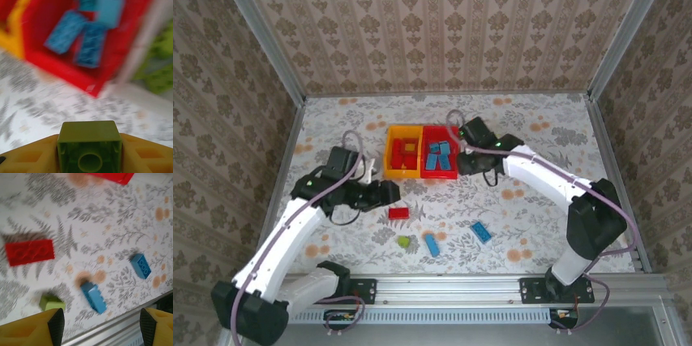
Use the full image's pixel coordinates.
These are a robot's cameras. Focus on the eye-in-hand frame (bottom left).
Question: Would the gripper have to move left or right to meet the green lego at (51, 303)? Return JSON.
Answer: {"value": "left"}

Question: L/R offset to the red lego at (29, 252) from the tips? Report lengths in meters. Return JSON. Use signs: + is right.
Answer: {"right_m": -0.103}

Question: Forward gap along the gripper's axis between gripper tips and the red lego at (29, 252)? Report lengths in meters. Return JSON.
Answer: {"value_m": 0.122}

